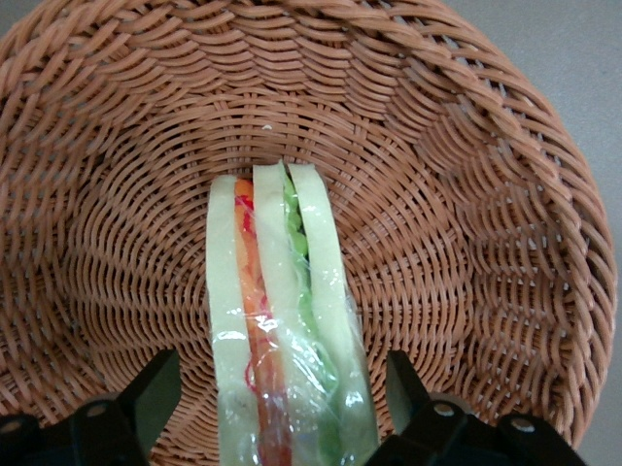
### Depth reading at the reddish-brown wicker basket @ (466, 194)? [centimetres] Digits only.
17

### Depth reading at the sandwich @ (282, 320)? [centimetres] Digits only.
13

### Depth reading at the spot at pixel (375, 334)? [centimetres] Digits only.
19

### Depth reading at the spot at pixel (126, 43)? [centimetres] Digits only.
14

